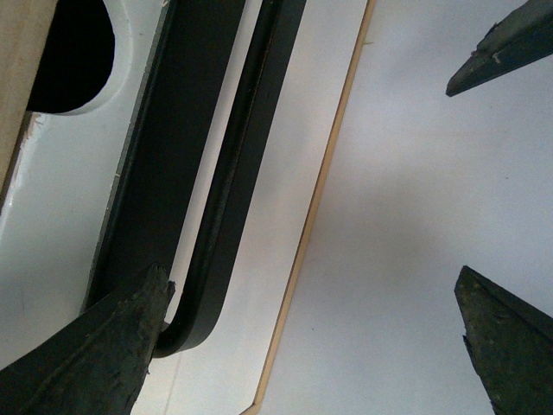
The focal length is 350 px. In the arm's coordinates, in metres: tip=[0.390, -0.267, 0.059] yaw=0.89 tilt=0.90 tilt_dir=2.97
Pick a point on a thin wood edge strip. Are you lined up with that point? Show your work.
Thin wood edge strip: at (287, 298)
Spot straight below the gripper: (401, 285)
Error right in the image ≈ -0.074 m
Error up in the image ≈ -0.010 m
Image right, in the arm's axes = (cos(yaw), sin(yaw)) = (cos(0.89), sin(0.89)) = (0.629, 0.777)
Image up, in the arm's axes = (-sin(yaw), cos(yaw)) = (-0.777, 0.629)
Move = error right · image right + error up · image up = -0.074 · (0.629, 0.777) + (-0.010) · (-0.777, 0.629) = (-0.039, -0.064) m
Target = tip + move = (0.390, -0.267) + (-0.039, -0.064) = (0.351, -0.331) m
Distance to move = √((-0.039)² + (-0.064)²) = 0.075 m
Lined up (within 0.02 m)? 0.075 ≥ 0.02, so no
